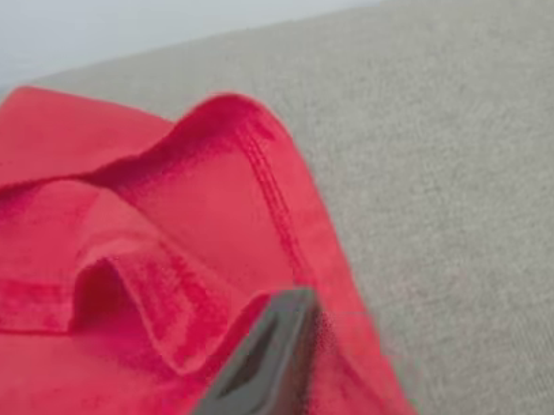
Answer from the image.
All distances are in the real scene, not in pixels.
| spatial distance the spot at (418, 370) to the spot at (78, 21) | 0.450 m |
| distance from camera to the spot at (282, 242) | 0.203 m |
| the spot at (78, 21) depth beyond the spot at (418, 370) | 0.375 m |
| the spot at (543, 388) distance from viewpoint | 0.150 m |
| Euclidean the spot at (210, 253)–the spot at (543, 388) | 0.103 m |
